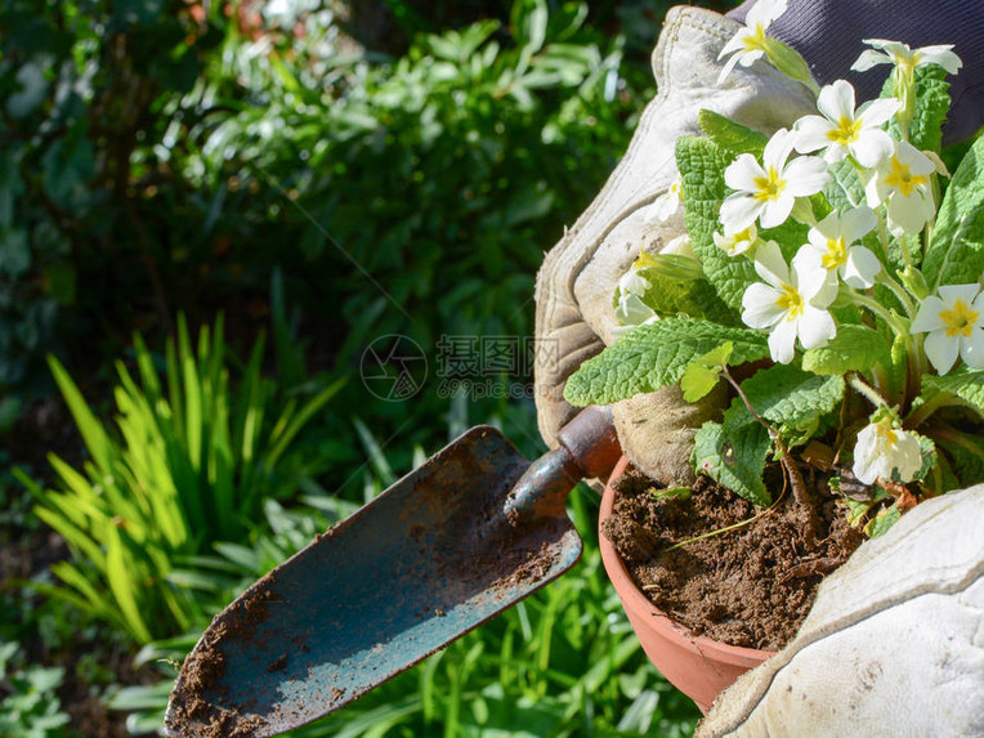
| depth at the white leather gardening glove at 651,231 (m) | 0.502 |
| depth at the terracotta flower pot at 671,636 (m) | 0.447 |
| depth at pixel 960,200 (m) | 0.438 |
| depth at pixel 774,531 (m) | 0.460 |
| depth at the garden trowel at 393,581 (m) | 0.532 |
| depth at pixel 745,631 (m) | 0.441 |
